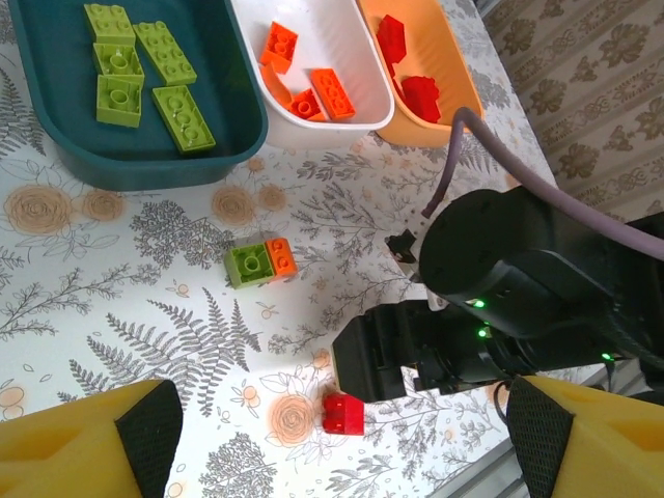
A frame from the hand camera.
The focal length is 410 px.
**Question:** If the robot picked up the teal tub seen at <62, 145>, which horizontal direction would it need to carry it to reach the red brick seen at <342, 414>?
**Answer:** right

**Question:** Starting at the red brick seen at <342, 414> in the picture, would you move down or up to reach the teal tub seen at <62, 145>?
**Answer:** up

